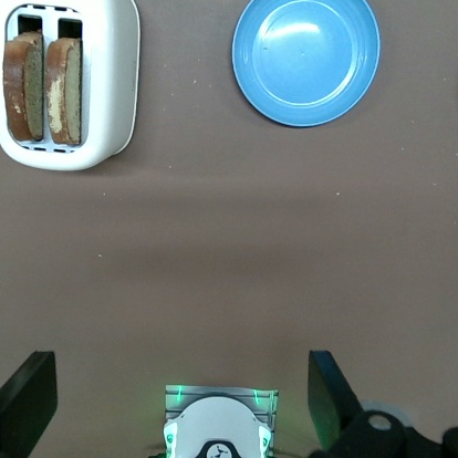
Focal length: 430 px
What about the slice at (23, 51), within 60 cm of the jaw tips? yep
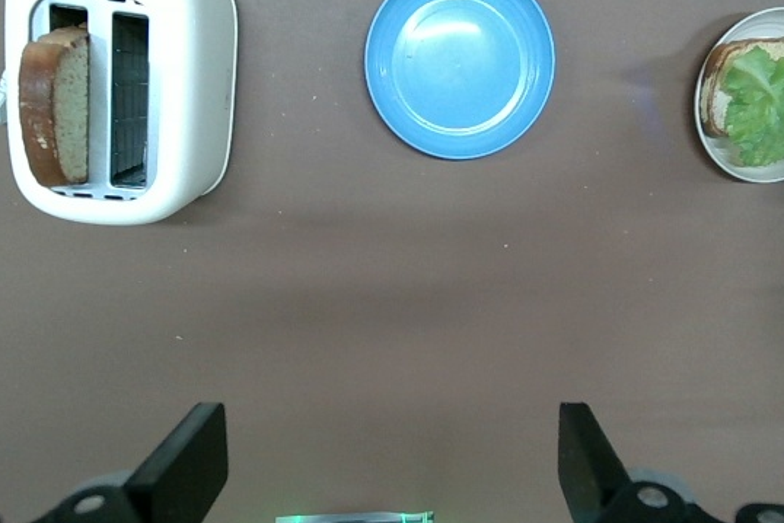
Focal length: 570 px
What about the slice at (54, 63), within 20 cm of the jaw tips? nope
